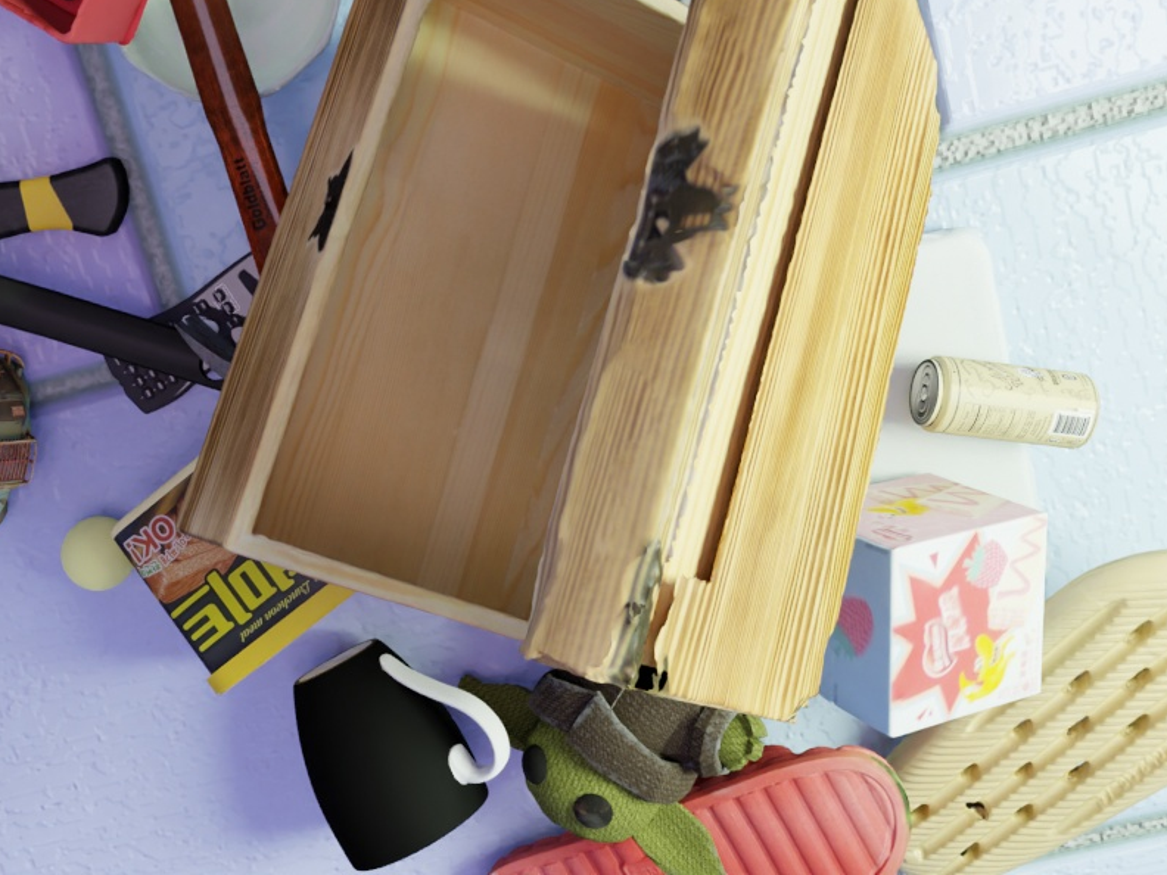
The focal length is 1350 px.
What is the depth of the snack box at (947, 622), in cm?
64.8
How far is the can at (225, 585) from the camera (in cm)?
69.8
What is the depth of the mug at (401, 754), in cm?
71.4
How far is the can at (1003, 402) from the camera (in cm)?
66.5
